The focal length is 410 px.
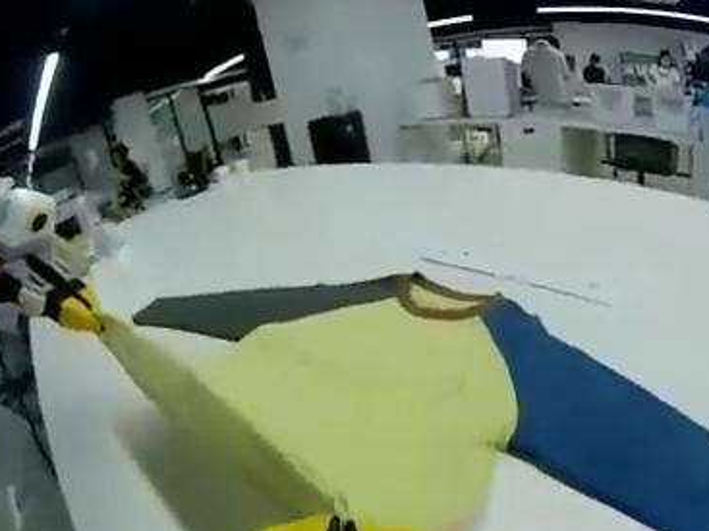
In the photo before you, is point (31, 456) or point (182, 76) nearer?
point (31, 456)

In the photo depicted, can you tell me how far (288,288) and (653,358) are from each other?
492mm

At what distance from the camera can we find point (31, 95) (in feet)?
11.521

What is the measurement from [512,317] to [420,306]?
0.374 ft

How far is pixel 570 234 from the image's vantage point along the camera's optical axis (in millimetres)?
614

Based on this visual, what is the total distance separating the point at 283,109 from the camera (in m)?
3.555

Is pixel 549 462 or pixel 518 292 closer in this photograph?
pixel 549 462

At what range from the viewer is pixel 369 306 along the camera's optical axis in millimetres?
509

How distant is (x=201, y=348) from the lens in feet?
1.661

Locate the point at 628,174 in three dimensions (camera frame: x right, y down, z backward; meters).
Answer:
(2.144, -0.821, -2.665)

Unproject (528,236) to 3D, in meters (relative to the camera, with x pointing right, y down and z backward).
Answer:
(0.282, -0.056, -0.627)

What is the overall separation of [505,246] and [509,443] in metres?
0.392

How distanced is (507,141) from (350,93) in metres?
1.314

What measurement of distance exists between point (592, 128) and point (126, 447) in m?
2.412

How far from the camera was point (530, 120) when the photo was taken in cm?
214.9

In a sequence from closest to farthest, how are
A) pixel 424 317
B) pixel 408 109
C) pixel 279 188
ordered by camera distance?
pixel 424 317
pixel 279 188
pixel 408 109

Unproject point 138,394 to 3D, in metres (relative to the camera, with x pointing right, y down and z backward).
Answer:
(-0.267, 0.150, -0.434)

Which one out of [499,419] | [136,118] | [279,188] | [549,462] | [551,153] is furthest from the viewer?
[136,118]

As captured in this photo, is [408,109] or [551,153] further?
[408,109]

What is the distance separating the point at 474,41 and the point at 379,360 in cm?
578.4

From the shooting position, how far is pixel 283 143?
12.589ft

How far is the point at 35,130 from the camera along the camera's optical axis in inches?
156.78

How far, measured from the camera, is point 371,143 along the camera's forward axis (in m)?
3.105
